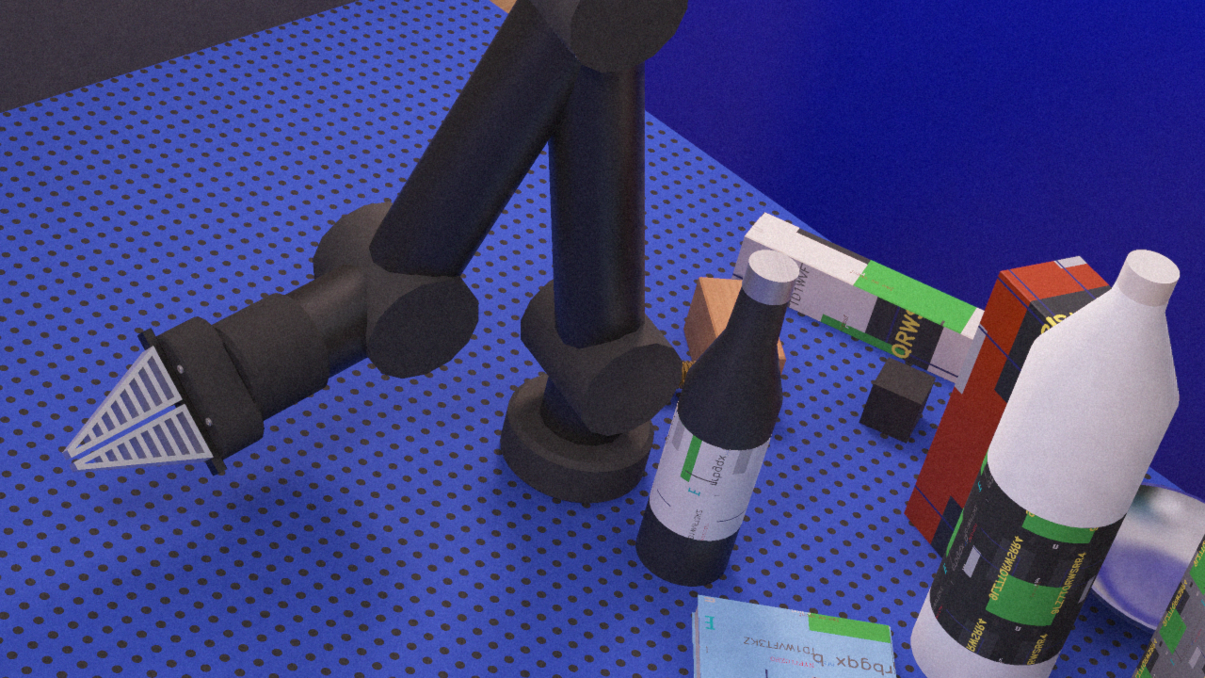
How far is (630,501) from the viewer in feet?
4.944

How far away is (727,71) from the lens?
2235 millimetres

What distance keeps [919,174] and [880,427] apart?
1.803 ft

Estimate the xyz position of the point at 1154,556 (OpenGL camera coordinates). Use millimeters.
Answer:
(372, -147, -1570)

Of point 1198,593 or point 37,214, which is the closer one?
point 1198,593

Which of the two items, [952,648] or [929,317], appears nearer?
[952,648]

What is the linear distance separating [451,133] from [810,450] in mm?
400

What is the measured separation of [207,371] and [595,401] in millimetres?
249

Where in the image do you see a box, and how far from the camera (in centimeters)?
(869,298), 167.7 centimeters

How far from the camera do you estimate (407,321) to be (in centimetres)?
137.6

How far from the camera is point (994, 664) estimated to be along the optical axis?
4.608 ft

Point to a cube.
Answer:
(897, 399)

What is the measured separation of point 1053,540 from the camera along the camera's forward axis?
52.80 inches

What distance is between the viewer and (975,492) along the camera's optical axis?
4.519ft

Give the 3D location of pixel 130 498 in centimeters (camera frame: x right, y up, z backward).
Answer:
(-28.6, -9.7, -141.2)

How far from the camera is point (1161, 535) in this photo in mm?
1585

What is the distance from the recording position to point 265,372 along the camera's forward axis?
1331 millimetres

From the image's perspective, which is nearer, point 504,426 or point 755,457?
point 755,457

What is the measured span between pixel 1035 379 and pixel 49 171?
733mm
